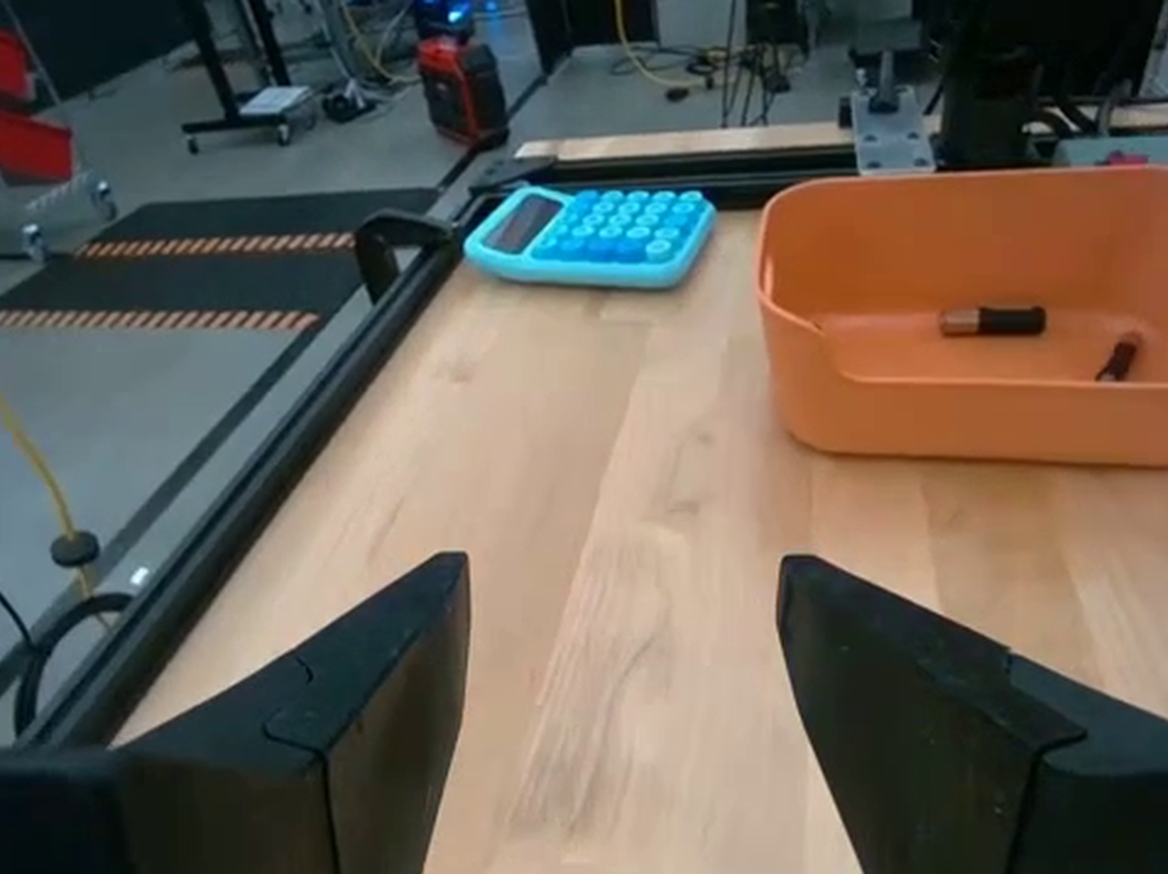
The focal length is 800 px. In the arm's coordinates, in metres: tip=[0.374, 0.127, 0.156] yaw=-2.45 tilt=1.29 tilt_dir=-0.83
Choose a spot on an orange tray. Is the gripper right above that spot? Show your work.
Orange tray: pixel (1002, 343)
Spot straight below the gripper: below the image
Gap right in the image ≈ 0.191 m
Gap up in the image ≈ 0.284 m
Image right, in the arm's axes = (cos(yaw), sin(yaw)) = (cos(-2.45), sin(-2.45)) = (-0.770, -0.638)
Image up, in the arm's axes = (-sin(yaw), cos(yaw)) = (0.638, -0.770)
Move = gap right × image right + gap up × image up = 0.191 × (-0.770, -0.638) + 0.284 × (0.638, -0.770) = (0.034, -0.341) m
Target = tip + move = (0.374, 0.127) + (0.034, -0.341) = (0.408, -0.214) m
Length of the move = √(0.034² + (-0.341)²) = 0.343 m
Lined up (within 0.02 m)? 0.343 ≥ 0.02, so no
